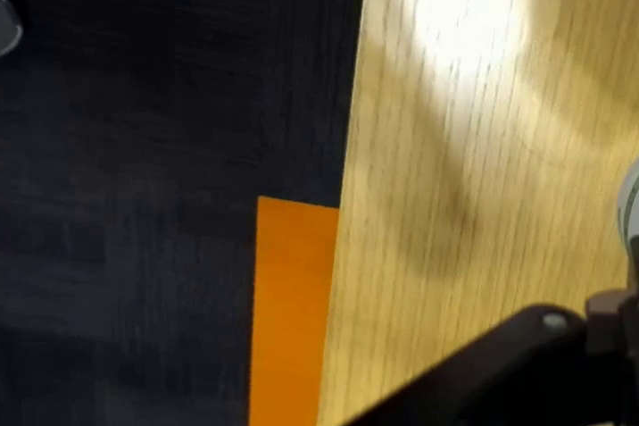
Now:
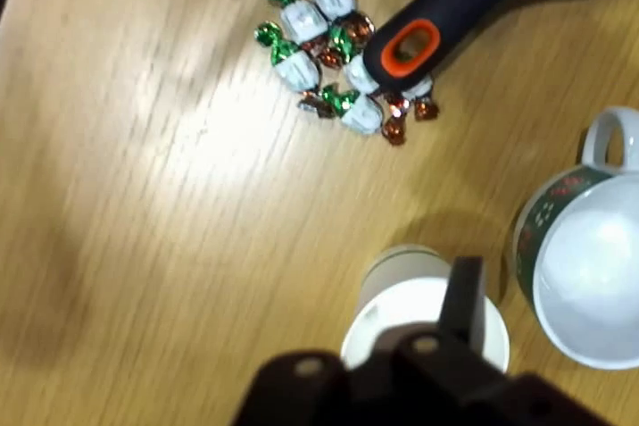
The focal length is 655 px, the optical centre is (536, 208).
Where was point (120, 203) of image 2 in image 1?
[492, 118]
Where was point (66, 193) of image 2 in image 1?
[445, 116]
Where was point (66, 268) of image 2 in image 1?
[454, 187]
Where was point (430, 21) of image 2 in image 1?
out of view
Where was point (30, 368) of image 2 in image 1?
[438, 280]
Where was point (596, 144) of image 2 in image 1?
out of view
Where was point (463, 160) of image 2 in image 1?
out of view
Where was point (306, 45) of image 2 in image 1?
out of view
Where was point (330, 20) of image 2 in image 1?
out of view
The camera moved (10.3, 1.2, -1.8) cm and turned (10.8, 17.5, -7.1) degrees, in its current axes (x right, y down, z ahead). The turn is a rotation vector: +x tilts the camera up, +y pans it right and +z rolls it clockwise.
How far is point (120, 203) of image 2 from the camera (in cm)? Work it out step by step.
Same point in image 1: (492, 118)
Lens distortion: small
With the camera's turn undone = (492, 118) rotated by (-10.8, -17.5, 7.1) degrees = (286, 223)
Disparity in x = 286 − 120 = 166 px
Pixels from centre = 286 − 536 = -250 px
Depth = (focal length × move right − pixels from centre × move ahead) ÷ disparity = (655 × 10.3 − (-250) × (-1.8)) ÷ 166 = (6746.5 − 450) ÷ 166 = 6296.5 ÷ 166 = 37.9 cm
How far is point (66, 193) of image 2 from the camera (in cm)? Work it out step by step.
Same point in image 1: (445, 116)
Lens distortion: small
With the camera's turn undone = (445, 116) rotated by (-10.8, -17.5, 7.1) degrees = (233, 213)
Disparity in x = 233 − 66 = 167 px
Pixels from centre = 233 − 536 = -303 px
Depth = (focal length × move right − pixels from centre × move ahead) ÷ disparity = (655 × 10.3 − (-303) × (-1.8)) ÷ 167 = (6746.5 − 545.4) ÷ 167 = 6201.1 ÷ 167 = 37.1 cm
